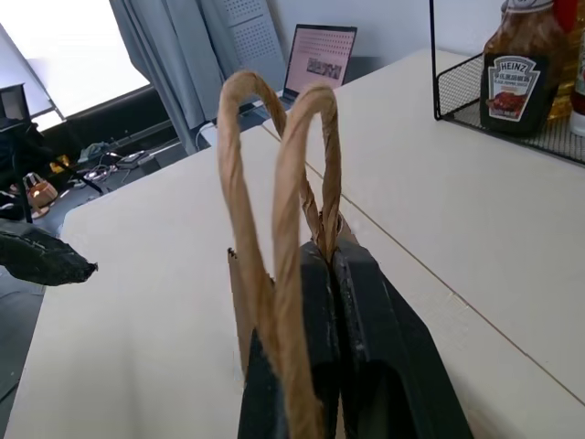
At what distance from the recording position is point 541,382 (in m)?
0.222

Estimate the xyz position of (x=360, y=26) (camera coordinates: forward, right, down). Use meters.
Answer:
(0.907, 0.183, -0.490)

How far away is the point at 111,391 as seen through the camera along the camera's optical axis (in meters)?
0.313

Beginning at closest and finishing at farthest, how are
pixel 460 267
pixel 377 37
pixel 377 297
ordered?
pixel 377 297 → pixel 460 267 → pixel 377 37

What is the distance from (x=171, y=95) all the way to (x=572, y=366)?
5.071 ft

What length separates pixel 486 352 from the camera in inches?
9.66

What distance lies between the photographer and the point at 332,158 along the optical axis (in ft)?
0.294

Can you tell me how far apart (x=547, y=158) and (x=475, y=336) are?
0.237 m

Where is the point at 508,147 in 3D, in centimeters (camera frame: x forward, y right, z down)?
(41.1, 25.4, -8.2)

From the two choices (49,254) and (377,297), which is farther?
(49,254)

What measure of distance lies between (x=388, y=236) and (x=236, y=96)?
316 millimetres

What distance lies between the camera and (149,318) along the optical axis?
37.0 cm

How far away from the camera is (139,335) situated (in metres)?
0.357

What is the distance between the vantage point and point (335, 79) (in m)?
0.949

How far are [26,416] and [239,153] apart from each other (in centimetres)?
39.0

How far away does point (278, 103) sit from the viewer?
0.277 ft

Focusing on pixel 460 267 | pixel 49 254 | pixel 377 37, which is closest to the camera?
pixel 49 254

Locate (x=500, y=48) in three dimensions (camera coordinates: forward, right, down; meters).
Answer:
(0.377, 0.225, -0.180)

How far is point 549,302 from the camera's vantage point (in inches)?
10.17

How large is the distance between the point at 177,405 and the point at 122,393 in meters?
0.060

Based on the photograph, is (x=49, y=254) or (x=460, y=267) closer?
(x=49, y=254)

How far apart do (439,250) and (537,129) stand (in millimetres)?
208
